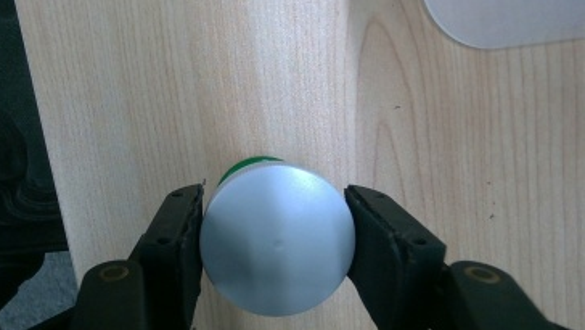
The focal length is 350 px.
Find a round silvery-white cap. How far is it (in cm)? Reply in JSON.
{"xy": [274, 239], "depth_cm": 8.5}
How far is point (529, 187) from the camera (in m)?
0.143
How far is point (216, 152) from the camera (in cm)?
14.1
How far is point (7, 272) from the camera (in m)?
0.356
